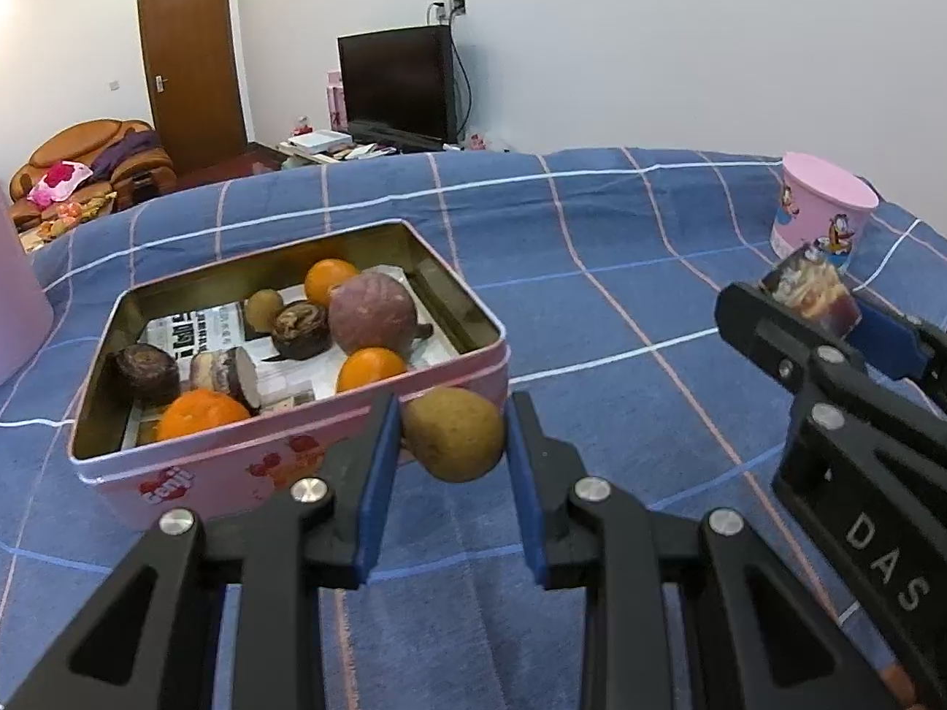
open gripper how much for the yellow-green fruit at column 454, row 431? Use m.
0.025 m, roughly.

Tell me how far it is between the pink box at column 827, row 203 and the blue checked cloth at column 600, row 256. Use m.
Estimated: 0.205 m.

